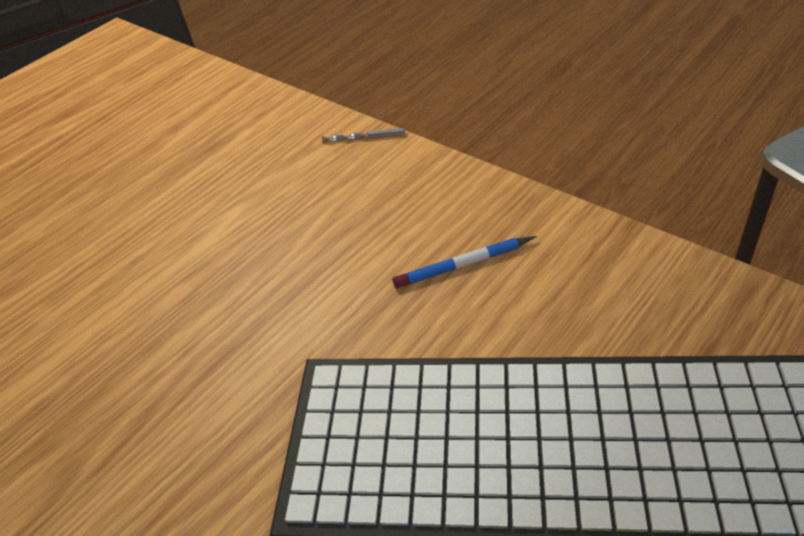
Query: Straight-line distance, the keyboard at column 546, row 447 to the pen at column 459, row 261?
Result: About 177 mm.
Query: Need the farther of the keyboard at column 546, row 447 and the pen at column 459, row 261 from the camera.
Result: The pen.
Query: Point column 335, row 522 or point column 166, row 269: which one is farther away from the camera?
Result: Point column 166, row 269.
Query: Please tell me the depth of point column 440, row 441 as seen from the camera.
Result: About 440 mm.
Query: Along the viewing direction, how far away is point column 561, row 470?
Result: About 417 mm.
Query: Point column 692, row 295 and point column 561, row 470: distance?
Result: About 183 mm.
Query: Point column 533, row 314 is how far from the camera?
Result: About 521 mm.
